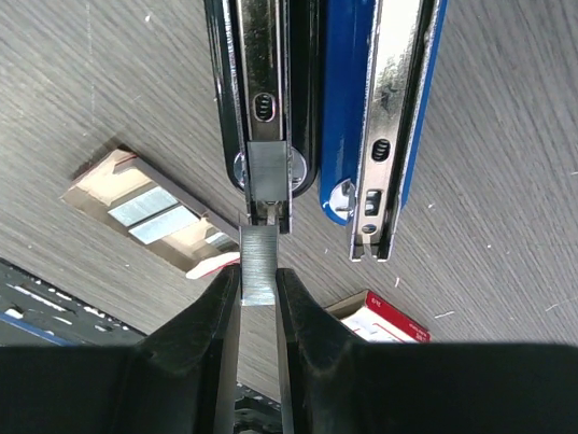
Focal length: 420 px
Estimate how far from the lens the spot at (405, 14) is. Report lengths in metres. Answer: It's 0.105 metres away.
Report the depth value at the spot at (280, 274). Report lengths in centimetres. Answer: Roughly 13.1 centimetres from the viewpoint.
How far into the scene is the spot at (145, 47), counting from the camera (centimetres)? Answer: About 13.9 centimetres from the camera.
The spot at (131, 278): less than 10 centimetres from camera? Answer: No.
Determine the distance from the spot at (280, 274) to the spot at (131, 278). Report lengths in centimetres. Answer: It comes to 14.6 centimetres.
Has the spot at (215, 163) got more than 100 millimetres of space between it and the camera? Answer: Yes.
